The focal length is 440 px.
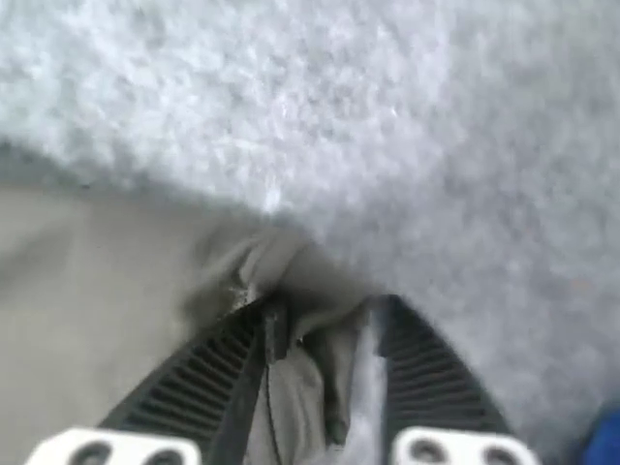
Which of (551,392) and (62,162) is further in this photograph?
(551,392)

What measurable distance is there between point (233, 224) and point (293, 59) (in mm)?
43

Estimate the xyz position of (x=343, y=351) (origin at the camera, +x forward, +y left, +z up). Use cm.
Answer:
(12.3, -0.7, -3.3)

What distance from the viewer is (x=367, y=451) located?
14.1cm

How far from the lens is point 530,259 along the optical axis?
0.12m

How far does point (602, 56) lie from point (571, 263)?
54 millimetres

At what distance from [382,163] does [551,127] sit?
0.142 feet

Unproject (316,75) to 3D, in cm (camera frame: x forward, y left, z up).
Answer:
(10.4, 0.1, 3.8)

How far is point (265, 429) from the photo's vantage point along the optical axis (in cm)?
13.1

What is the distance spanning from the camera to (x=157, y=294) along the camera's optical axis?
0.12m

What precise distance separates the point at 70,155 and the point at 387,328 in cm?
9.0

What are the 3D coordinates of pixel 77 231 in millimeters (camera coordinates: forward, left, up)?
(109, 60, 0)

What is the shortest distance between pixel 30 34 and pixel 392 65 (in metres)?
0.08

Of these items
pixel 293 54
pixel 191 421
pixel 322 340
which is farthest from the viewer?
pixel 322 340

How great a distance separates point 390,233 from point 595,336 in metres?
0.07

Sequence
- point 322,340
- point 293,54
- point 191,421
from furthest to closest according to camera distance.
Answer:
1. point 322,340
2. point 293,54
3. point 191,421

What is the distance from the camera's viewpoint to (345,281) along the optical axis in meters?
0.12

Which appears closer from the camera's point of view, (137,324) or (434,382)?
(434,382)

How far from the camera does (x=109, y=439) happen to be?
0.07m

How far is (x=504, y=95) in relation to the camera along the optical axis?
0.352 ft

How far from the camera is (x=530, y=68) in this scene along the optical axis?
105mm

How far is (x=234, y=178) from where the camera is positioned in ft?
0.36

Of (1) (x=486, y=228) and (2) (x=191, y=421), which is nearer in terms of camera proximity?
(2) (x=191, y=421)
